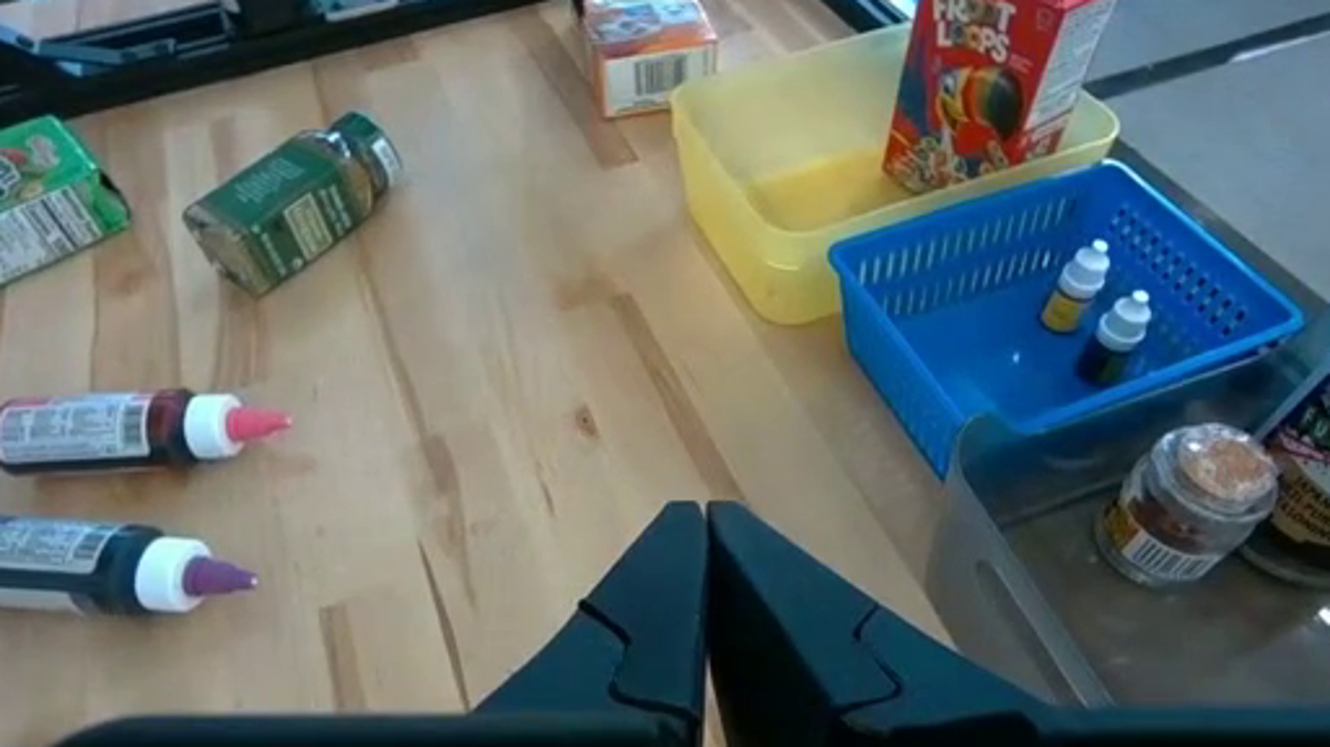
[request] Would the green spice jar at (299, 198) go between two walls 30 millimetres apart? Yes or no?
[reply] No
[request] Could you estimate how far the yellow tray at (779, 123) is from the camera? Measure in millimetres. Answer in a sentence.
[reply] The yellow tray at (779, 123) appears at a camera distance of 451 millimetres.
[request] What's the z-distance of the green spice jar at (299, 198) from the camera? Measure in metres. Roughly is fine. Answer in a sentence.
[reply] Measured from the camera, the green spice jar at (299, 198) is 0.43 metres away.
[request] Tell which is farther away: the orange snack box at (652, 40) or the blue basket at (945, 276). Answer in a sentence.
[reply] Between the orange snack box at (652, 40) and the blue basket at (945, 276), the more distant from the lens is the orange snack box.
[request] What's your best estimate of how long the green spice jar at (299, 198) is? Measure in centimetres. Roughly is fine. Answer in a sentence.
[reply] The estimate for the length of the green spice jar at (299, 198) is 11 centimetres.
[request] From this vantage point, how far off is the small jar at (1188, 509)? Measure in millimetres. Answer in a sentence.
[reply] In this image, the depth of the small jar at (1188, 509) is roughly 281 millimetres.
